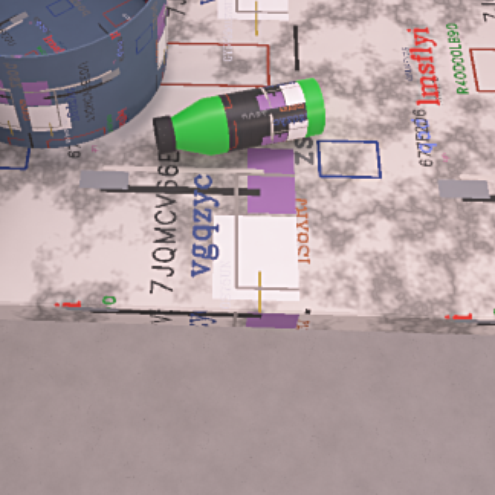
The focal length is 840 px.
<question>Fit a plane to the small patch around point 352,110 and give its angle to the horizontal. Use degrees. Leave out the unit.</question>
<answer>0</answer>
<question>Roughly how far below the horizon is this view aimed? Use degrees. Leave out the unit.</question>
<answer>59</answer>
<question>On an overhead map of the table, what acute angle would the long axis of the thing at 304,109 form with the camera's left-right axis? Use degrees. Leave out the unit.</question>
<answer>15</answer>
